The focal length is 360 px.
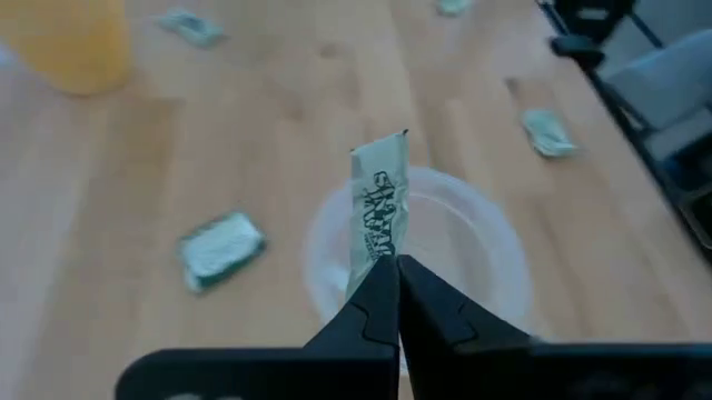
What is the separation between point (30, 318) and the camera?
185 mm

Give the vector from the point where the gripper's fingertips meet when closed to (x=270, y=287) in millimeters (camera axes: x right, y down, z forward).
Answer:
(-61, 29, 98)

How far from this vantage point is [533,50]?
36.6 centimetres

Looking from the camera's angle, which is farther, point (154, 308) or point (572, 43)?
point (572, 43)

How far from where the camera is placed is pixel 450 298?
0.075 metres

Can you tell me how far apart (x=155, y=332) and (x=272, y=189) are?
0.351 feet

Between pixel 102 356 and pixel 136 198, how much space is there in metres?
0.095

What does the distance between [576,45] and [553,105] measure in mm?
102

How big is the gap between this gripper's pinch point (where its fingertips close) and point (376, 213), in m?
0.021

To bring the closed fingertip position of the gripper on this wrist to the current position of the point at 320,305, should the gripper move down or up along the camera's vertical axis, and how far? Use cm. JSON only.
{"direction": "down", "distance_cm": 3.8}

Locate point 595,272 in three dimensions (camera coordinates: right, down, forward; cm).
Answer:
(15.7, 4.6, 23.7)

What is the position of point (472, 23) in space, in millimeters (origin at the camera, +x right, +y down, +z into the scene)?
(120, -191, 380)

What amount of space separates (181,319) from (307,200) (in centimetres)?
10.1

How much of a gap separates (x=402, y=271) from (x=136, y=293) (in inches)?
6.82

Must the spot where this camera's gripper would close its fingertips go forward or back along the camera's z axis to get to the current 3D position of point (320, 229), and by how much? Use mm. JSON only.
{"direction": "forward", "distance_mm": 122}

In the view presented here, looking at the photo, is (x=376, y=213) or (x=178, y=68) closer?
(x=376, y=213)

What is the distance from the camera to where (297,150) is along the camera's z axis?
26.3 cm

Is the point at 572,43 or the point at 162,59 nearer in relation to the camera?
the point at 162,59

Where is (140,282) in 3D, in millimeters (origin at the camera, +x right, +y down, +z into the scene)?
(-123, 44, 201)

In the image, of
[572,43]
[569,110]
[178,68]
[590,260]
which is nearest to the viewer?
[590,260]

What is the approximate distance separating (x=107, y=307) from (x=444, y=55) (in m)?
0.332

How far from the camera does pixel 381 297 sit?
0.076 meters

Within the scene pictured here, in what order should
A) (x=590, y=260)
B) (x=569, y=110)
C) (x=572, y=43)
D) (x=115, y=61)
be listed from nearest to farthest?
(x=590, y=260) → (x=115, y=61) → (x=569, y=110) → (x=572, y=43)

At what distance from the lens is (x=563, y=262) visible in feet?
0.781

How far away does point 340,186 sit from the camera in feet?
0.821

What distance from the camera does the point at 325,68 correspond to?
12.41 inches

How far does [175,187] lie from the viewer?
236mm
